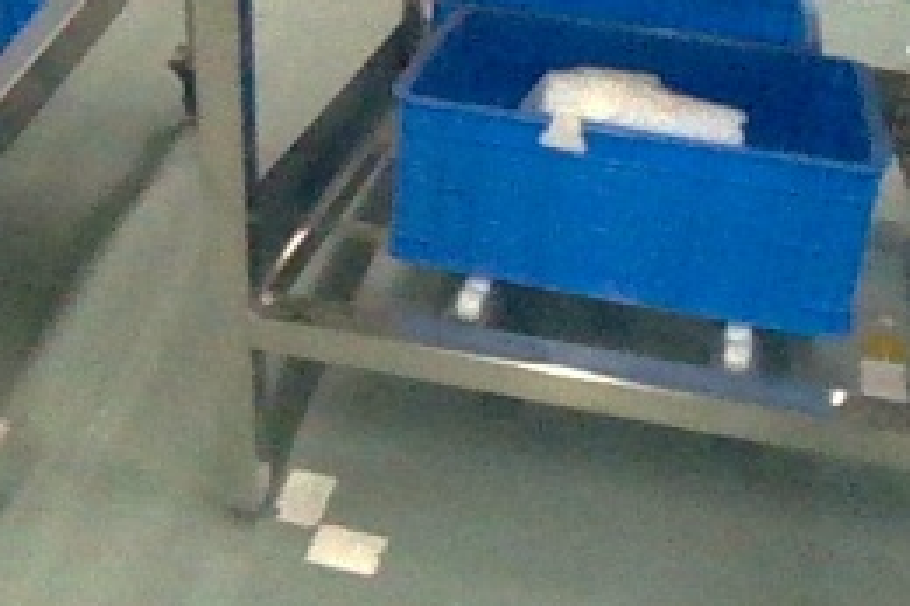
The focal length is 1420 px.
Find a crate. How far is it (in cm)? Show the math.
Position in the image: (750, 229)
Edge pixels: (401, 126), (874, 205)
Span in the image = sqrt((874 - 401)^2 + (205 - 126)^2) = 480 px
True span: about 40.4 cm
Distance = focal length * true span / span in the image = 1420 * 40.4 / 480 = 119.5 cm
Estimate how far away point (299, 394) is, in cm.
154.1
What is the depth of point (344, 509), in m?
1.403
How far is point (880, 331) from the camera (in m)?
1.530
